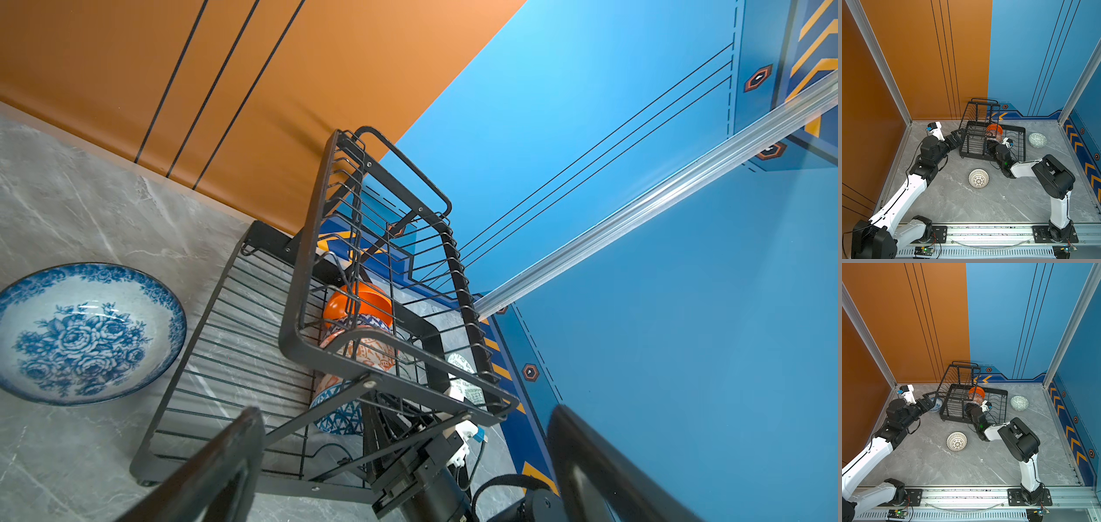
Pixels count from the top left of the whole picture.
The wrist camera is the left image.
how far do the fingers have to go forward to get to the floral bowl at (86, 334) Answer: 15.2 cm
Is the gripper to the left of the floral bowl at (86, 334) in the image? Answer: no
